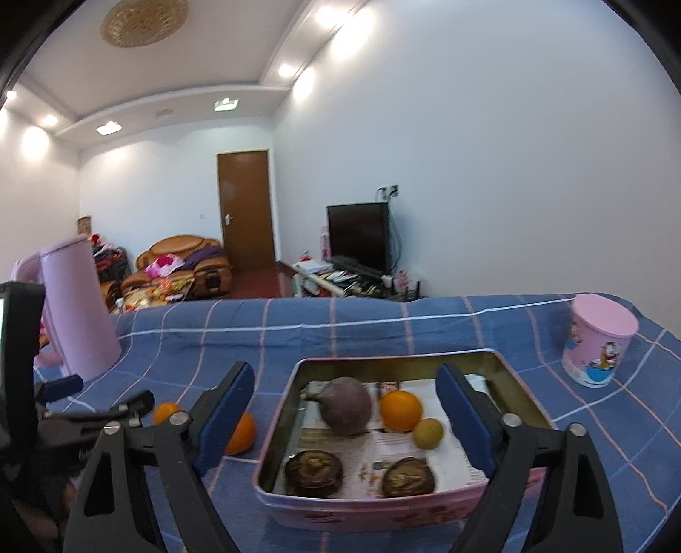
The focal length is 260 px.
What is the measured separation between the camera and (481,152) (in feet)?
3.117

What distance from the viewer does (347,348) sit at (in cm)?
30.2

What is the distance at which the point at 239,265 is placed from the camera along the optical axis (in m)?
4.075

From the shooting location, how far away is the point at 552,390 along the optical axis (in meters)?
0.210

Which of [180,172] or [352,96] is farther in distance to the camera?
[180,172]

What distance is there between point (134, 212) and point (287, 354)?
4.438 m

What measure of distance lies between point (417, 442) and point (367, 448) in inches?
1.67

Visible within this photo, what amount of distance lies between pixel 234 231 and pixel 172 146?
191.0 centimetres

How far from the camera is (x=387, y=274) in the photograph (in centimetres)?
158.6

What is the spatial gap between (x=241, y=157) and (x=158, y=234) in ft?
6.051

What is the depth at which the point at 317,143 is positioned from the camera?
239.0 centimetres

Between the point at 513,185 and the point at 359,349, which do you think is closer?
the point at 359,349

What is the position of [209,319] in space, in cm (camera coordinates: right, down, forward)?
(-18.9, 3.7, 33.7)

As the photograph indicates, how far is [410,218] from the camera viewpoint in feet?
4.892

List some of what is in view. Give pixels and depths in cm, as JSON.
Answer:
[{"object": "pink tin", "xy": [340, 508], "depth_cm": 10.5}]

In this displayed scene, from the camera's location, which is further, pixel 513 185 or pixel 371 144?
pixel 371 144

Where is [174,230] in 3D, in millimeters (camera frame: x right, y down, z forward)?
(-2659, -990, 3433)

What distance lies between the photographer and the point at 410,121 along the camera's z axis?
1.282 m
